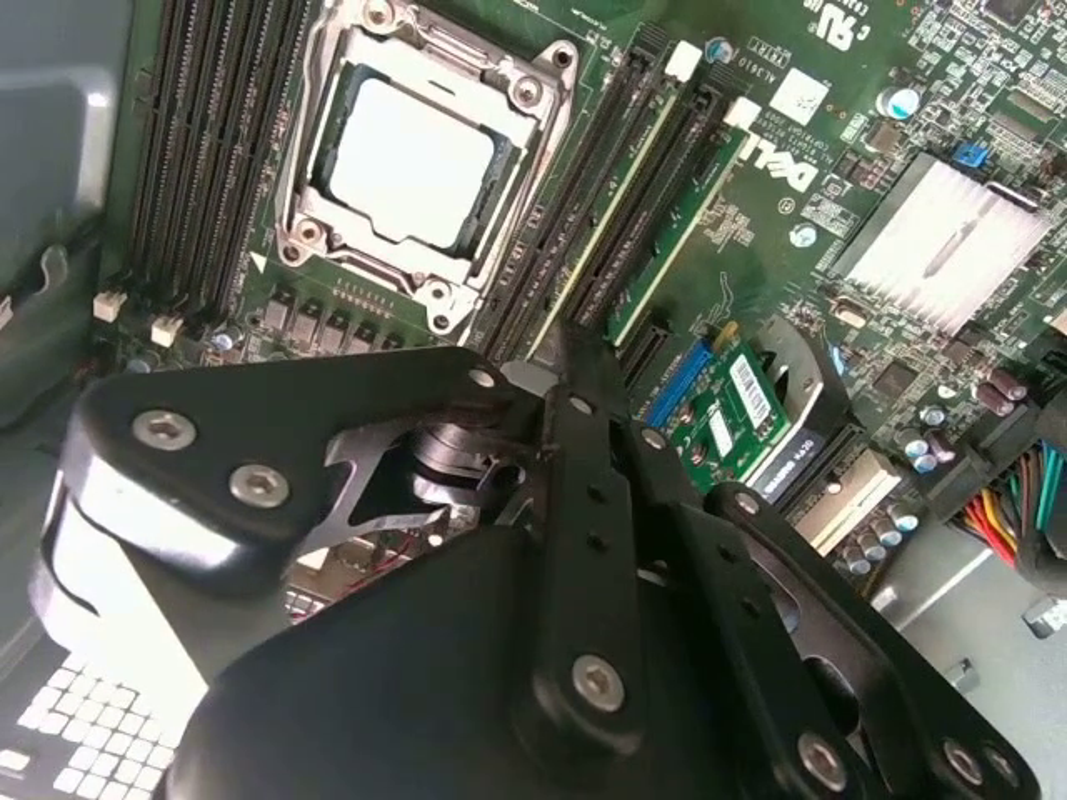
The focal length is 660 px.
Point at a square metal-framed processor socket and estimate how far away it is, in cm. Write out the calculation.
Location: (427, 132)
Endpoints: (291, 135), (534, 195)
Span in pixels = √((534 − 291)² + (195 − 135)²) = 250 px
Actual span ≈ 7.7 cm
Distance from the camera = focal length × actual span ÷ span in pixels = 660 × 7.7 ÷ 250 = 20.3 cm
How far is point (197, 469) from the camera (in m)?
0.072
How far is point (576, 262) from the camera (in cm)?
21.9
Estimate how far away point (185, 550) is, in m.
0.069
